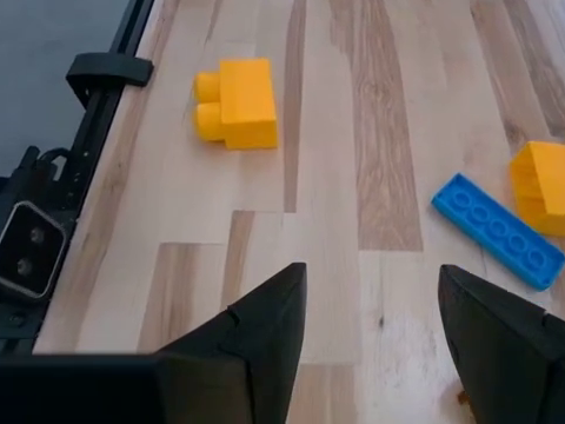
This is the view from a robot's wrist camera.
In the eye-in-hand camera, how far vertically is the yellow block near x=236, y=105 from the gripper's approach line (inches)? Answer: 1.3 inches up
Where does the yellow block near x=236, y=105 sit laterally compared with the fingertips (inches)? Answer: 3.3 inches left
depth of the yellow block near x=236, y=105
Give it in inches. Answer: 10.6 inches
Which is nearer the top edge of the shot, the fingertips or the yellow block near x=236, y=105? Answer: the yellow block near x=236, y=105
